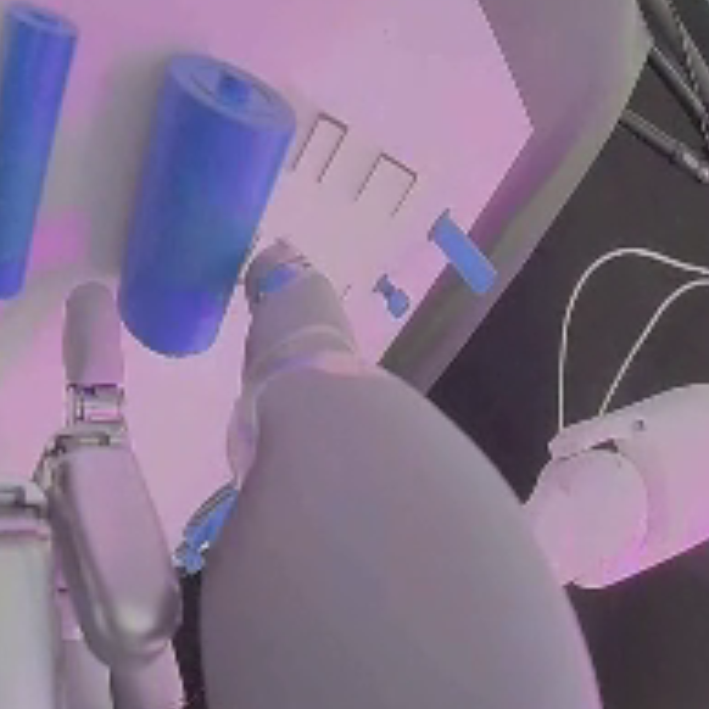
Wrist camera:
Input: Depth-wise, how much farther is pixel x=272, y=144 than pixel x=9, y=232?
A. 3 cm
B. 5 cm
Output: A. 3 cm
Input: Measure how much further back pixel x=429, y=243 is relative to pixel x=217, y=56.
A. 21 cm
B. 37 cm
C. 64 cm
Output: A. 21 cm
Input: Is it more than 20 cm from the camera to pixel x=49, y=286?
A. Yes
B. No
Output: B. No
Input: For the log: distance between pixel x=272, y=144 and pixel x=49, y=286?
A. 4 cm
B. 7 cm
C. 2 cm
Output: B. 7 cm
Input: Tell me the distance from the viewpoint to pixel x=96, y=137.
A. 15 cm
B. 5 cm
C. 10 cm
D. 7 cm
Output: C. 10 cm
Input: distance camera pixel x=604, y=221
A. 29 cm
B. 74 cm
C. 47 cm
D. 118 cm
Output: B. 74 cm
